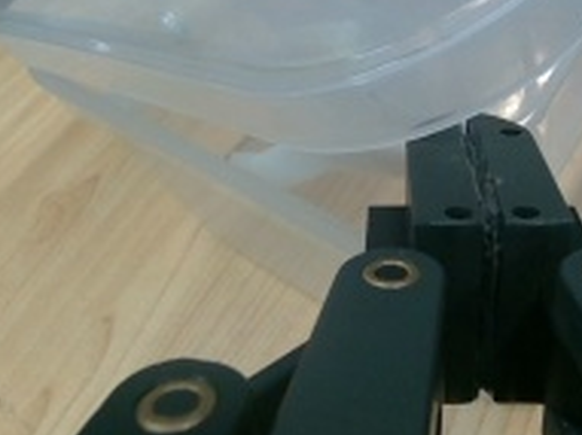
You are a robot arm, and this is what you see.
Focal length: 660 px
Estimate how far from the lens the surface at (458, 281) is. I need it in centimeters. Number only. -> 8.6
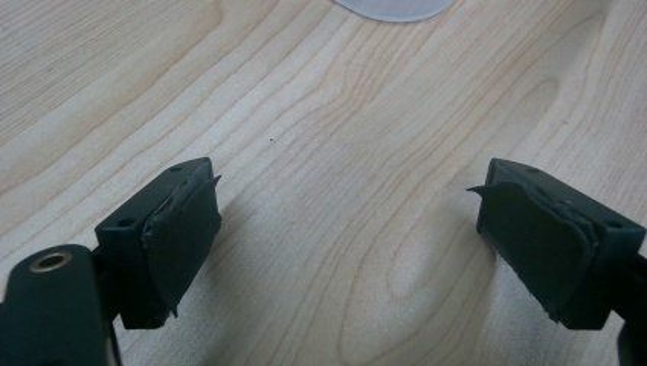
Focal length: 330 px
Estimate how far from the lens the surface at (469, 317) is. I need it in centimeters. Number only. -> 9.0
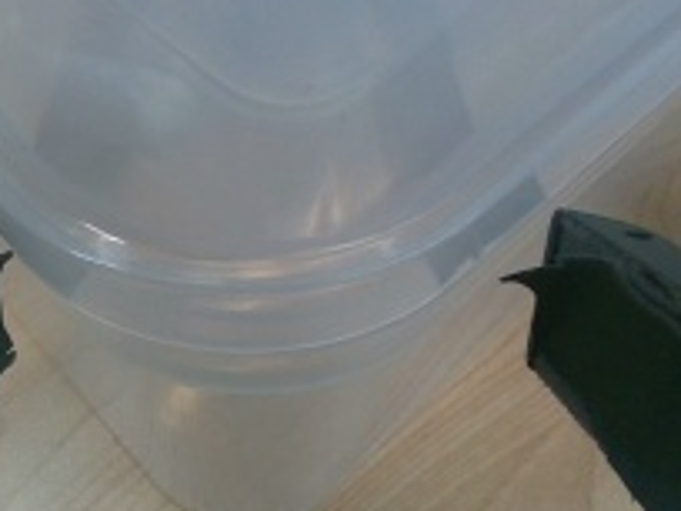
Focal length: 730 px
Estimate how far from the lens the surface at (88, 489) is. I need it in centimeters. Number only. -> 16.4
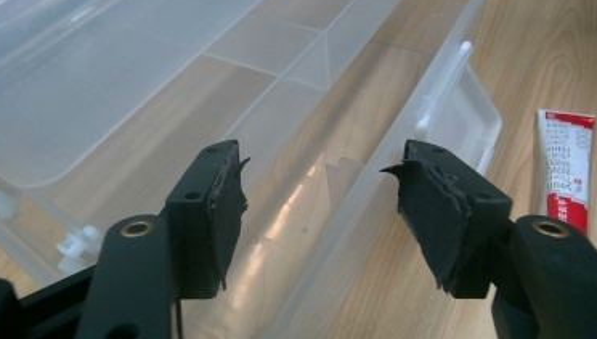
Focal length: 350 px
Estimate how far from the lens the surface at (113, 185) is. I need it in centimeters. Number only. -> 27.3
